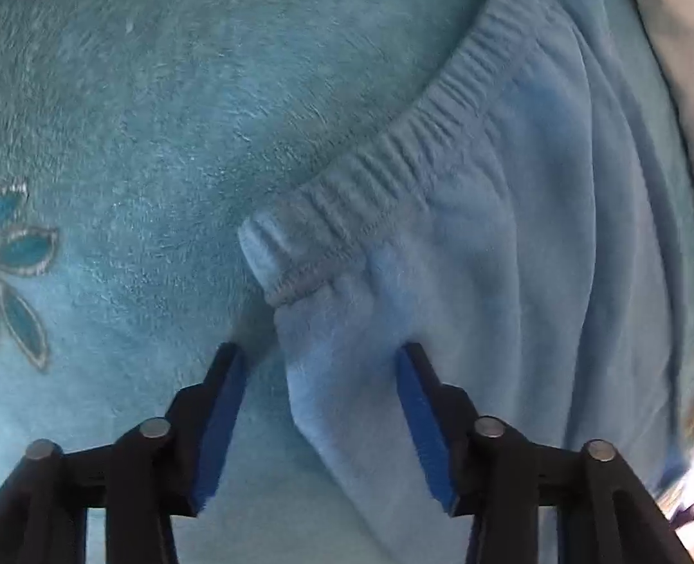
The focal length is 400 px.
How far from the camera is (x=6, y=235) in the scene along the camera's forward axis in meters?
0.07

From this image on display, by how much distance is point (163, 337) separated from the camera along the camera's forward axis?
0.10 metres

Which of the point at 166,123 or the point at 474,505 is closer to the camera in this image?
the point at 474,505

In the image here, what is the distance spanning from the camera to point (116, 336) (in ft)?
0.30

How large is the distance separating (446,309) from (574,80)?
109 millimetres

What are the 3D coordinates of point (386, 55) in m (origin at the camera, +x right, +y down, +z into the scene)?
(0.013, -0.068, 0.105)

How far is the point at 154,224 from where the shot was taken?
3.56 inches

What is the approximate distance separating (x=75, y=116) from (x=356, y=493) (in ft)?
0.45

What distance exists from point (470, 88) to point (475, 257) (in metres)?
0.05

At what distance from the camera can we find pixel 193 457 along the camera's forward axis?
0.214 ft

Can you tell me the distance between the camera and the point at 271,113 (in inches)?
3.80

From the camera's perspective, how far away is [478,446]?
0.07 m

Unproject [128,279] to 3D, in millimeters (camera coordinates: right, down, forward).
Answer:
(-55, 0, 90)

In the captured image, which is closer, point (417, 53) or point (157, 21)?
point (157, 21)

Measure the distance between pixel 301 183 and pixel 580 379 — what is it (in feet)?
0.52

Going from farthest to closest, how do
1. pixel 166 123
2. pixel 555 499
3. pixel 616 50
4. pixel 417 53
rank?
pixel 616 50, pixel 417 53, pixel 166 123, pixel 555 499

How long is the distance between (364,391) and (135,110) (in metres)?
0.10

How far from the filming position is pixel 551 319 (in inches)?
5.57

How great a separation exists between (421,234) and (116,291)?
3.31 inches

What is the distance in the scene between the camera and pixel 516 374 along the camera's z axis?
0.455 feet

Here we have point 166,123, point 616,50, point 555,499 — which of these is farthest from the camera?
point 616,50

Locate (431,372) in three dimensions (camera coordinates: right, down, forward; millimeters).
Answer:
(21, 23, 95)

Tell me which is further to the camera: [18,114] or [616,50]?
[616,50]
